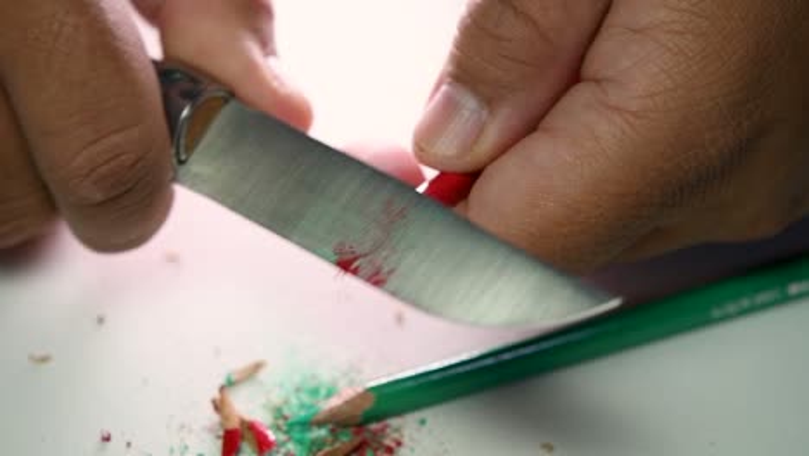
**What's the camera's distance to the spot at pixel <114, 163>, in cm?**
26.2 cm

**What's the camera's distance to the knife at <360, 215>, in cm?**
25.3 cm

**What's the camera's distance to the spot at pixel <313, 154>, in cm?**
25.3 cm

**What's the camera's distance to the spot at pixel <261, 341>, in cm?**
29.5 cm

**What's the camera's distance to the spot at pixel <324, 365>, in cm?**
29.2 cm

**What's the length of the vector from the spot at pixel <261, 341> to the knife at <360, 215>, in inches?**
2.1 in

